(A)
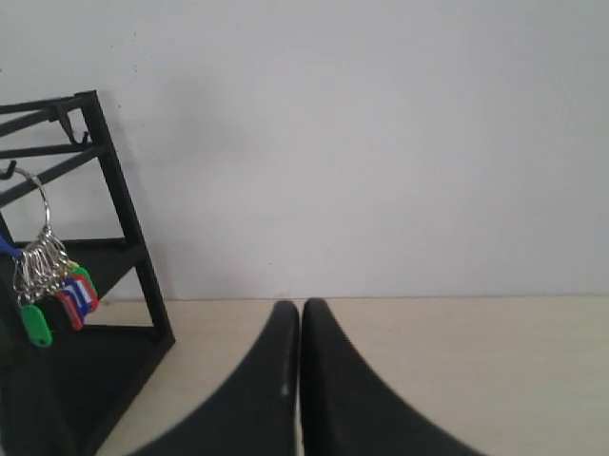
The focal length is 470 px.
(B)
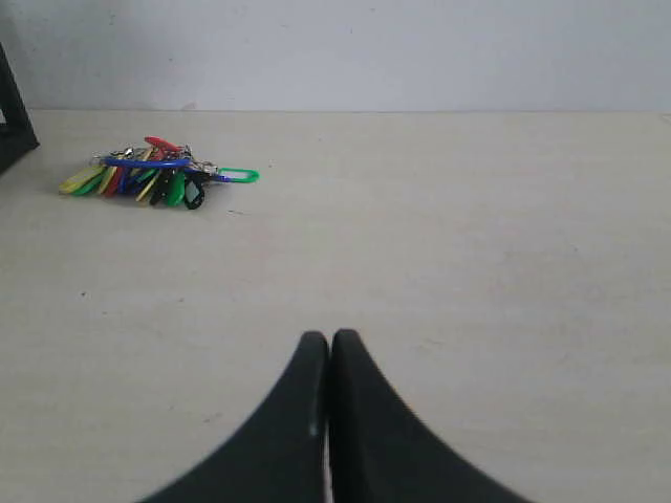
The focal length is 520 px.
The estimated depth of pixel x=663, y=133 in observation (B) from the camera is 60.8 centimeters.
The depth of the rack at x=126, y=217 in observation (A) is 63.3 centimeters.
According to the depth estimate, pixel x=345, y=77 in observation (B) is 65.7 centimeters from the camera.
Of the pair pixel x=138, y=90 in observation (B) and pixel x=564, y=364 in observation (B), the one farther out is pixel x=138, y=90 in observation (B).
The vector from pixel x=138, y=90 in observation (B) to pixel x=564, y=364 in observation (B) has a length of 60.3 centimeters.
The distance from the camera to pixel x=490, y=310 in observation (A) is 68.9 centimeters.
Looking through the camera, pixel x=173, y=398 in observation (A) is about 62.0 centimeters away.
